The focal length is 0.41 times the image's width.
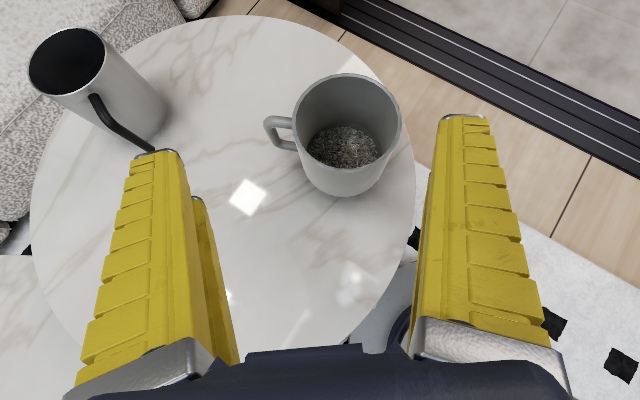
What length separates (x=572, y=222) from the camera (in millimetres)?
860

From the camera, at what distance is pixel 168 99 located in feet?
1.423

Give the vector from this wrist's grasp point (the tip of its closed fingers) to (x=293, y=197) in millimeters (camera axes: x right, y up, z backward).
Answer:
(-32, -13, -240)

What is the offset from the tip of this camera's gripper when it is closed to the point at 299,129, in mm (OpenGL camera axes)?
(-18, 61, -163)

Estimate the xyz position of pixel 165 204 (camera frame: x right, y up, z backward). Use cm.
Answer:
(-5.5, -0.2, -10.0)

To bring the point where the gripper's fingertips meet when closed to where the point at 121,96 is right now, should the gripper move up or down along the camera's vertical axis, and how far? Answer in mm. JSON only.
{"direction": "up", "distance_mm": 110}

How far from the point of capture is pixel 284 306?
354 mm

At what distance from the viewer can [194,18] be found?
1.084 metres

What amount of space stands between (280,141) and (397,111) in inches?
5.91

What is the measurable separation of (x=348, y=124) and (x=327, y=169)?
142 millimetres

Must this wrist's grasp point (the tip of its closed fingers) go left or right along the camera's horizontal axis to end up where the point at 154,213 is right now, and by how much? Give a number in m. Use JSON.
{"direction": "left", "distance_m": 0.052}

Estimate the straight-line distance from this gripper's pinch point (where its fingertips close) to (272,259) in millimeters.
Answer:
249

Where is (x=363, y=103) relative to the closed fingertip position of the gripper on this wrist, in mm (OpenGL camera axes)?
(56, 97, -182)

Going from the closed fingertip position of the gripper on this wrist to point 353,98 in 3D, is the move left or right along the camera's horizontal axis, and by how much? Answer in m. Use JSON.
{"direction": "right", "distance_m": 0.044}

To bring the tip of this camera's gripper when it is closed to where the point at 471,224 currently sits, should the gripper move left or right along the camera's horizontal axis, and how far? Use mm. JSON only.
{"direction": "right", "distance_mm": 46}

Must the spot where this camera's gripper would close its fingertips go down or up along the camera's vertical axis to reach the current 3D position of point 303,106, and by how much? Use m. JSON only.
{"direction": "up", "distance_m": 0.083}

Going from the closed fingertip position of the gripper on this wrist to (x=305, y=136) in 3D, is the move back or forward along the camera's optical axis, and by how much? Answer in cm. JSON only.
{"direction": "forward", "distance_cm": 20.3}

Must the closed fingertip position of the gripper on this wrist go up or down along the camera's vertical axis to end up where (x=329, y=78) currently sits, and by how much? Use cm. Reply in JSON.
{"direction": "up", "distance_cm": 11.0}

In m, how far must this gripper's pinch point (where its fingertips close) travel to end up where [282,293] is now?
0.256

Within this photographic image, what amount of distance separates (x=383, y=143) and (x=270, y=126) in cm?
14.2
